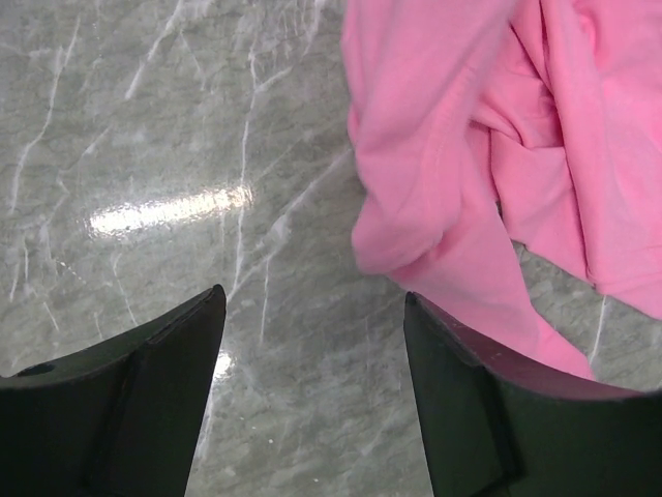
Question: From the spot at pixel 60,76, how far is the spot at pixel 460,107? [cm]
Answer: 24.9 centimetres

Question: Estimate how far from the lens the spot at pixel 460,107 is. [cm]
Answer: 21.9 centimetres

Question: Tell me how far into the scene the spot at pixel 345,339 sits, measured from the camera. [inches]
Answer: 11.3 inches

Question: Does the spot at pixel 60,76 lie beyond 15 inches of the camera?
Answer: no

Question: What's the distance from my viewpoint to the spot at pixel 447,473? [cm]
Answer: 9.6 centimetres

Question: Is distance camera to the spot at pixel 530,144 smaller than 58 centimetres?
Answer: yes

